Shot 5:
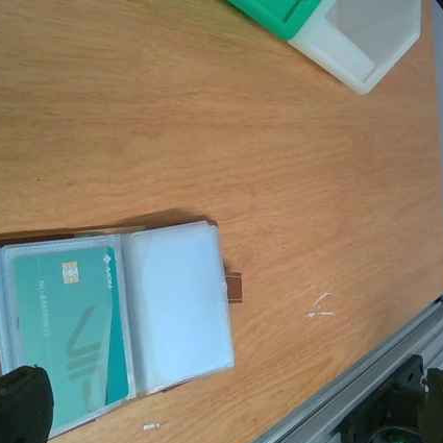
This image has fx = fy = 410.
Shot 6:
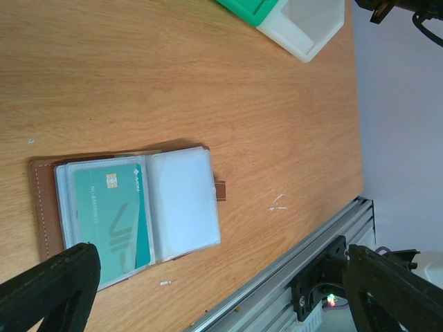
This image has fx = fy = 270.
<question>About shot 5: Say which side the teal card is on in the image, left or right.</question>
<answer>left</answer>
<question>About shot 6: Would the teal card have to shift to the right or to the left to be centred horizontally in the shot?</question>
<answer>right</answer>
